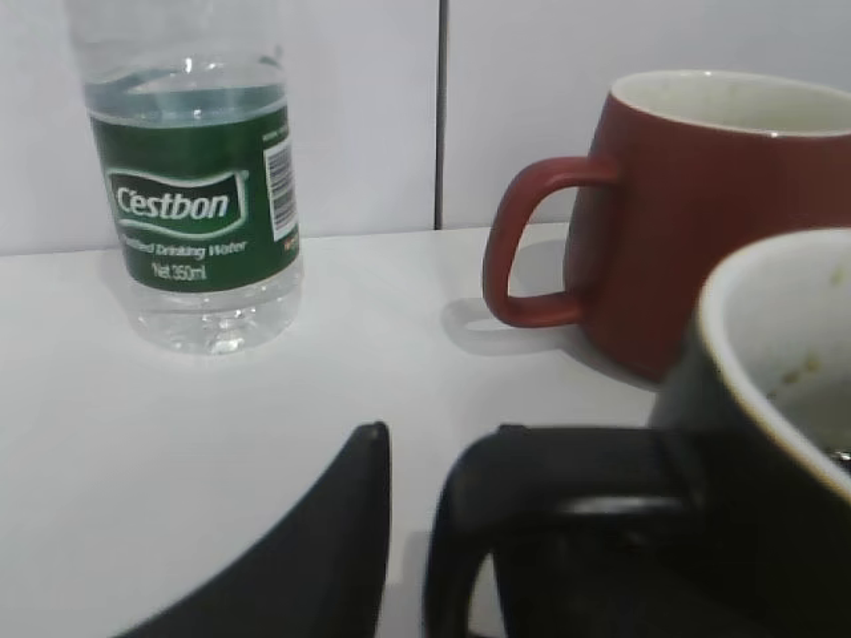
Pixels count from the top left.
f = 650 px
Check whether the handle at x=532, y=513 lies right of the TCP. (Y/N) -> Y
